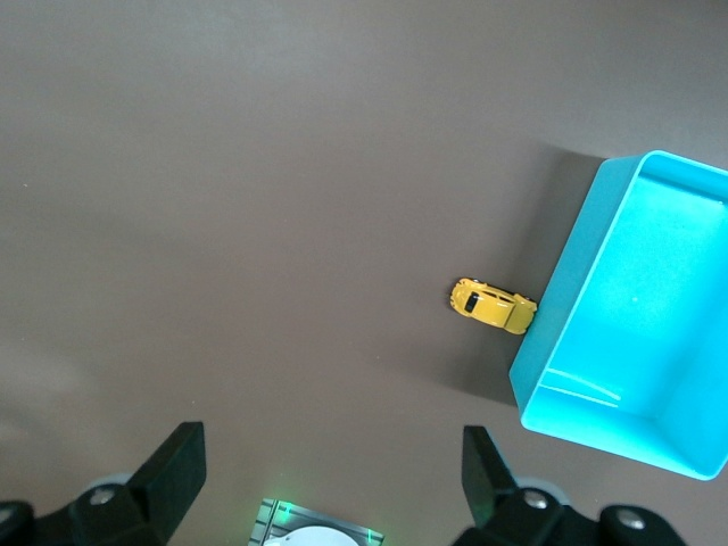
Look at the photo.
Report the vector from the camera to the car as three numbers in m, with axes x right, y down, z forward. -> (0.152, 0.037, 0.535)
